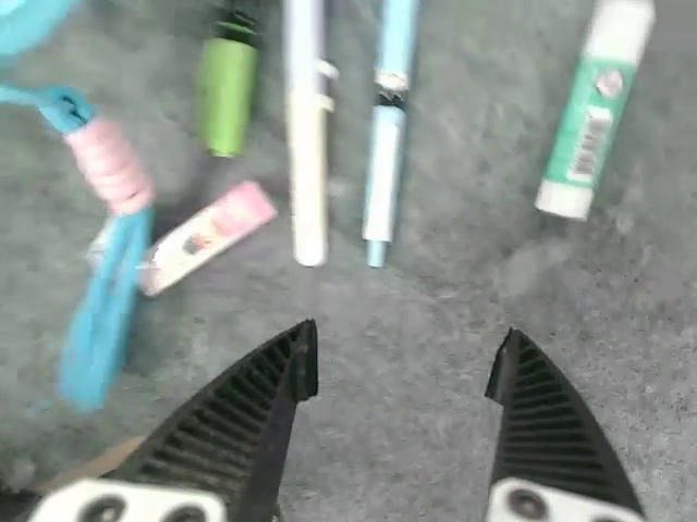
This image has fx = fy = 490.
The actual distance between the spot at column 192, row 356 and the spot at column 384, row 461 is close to 104 millimeters.
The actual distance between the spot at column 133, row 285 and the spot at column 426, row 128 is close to 132 millimeters.
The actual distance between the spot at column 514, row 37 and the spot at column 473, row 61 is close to 18 millimeters.
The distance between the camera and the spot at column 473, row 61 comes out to 195 millimeters.
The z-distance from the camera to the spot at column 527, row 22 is 194 millimeters.
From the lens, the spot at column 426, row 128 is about 200 millimeters away.
